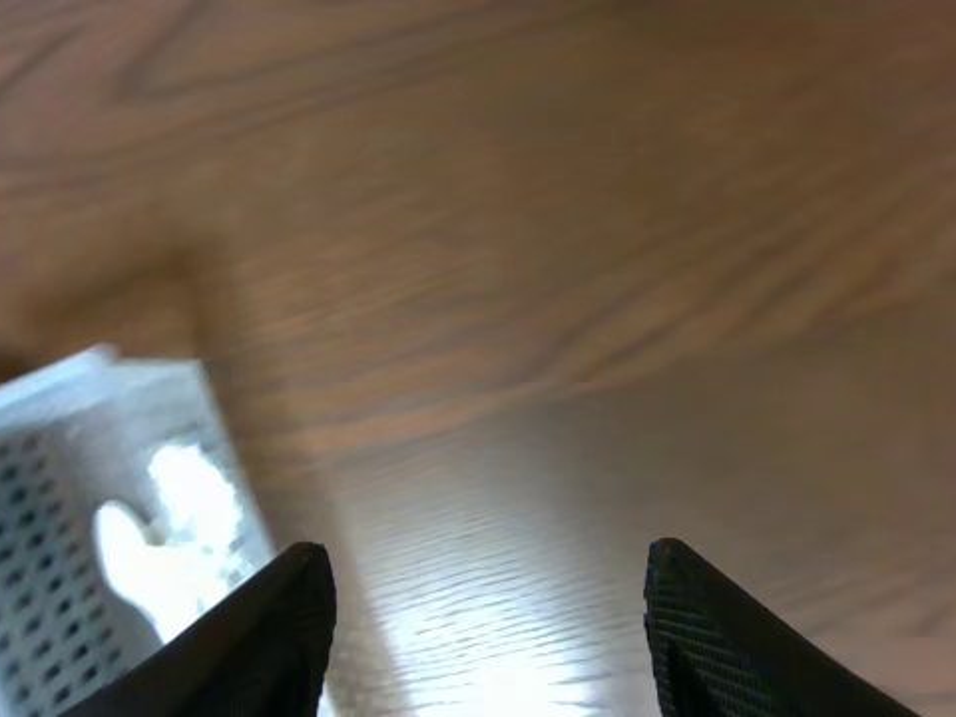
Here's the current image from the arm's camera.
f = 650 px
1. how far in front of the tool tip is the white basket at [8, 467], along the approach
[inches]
8.8
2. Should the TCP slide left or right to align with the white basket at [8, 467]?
left
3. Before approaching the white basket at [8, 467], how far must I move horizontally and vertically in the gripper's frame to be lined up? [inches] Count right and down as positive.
(-10.3, 5.2)
